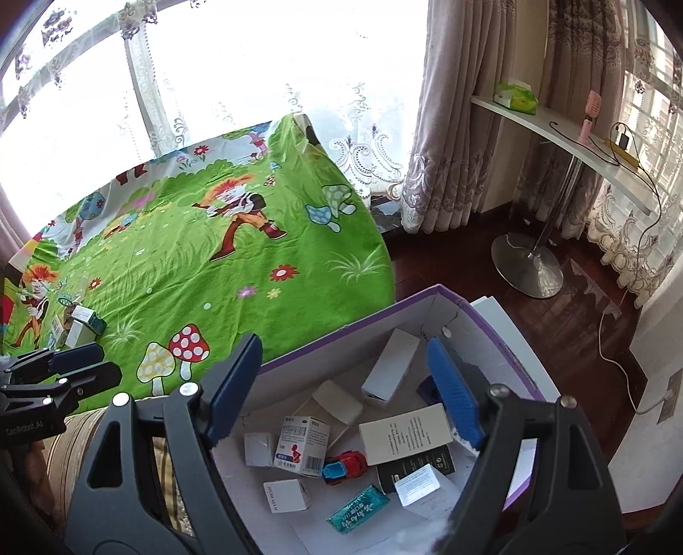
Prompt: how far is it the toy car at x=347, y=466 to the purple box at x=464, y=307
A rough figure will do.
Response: 22 cm.

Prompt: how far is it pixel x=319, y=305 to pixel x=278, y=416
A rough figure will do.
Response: 16 cm.

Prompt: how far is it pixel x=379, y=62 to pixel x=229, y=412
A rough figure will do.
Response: 94 cm.

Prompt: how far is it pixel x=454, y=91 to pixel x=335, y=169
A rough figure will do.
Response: 61 cm.

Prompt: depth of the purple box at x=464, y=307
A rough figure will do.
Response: 27 cm.

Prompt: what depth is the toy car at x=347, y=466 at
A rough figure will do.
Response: 22 cm.

